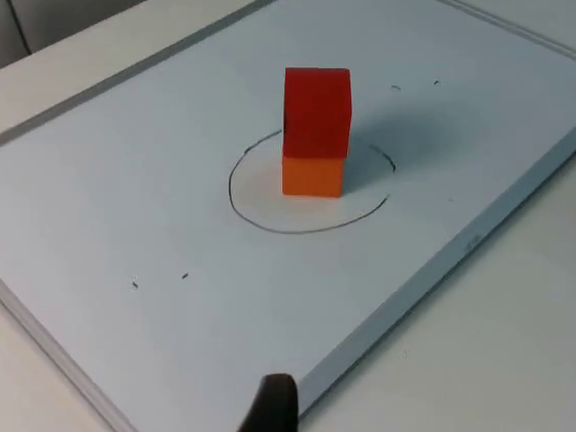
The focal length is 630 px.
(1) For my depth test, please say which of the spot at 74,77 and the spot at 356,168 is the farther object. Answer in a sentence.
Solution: Between the spot at 356,168 and the spot at 74,77, the one that lies farther from the camera is the spot at 74,77.
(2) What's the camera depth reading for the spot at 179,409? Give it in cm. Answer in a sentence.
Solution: The spot at 179,409 is at a depth of 41.0 cm.
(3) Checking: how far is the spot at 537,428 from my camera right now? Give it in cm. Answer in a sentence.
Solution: Judging by eye, the spot at 537,428 is 40.2 cm from the camera.
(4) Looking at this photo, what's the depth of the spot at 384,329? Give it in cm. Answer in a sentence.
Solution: The photo places the spot at 384,329 at a depth of 45.0 cm.
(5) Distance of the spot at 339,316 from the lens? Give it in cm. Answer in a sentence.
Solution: Measured from the camera, the spot at 339,316 is 45.5 cm away.
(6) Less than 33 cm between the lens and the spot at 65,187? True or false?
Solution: false
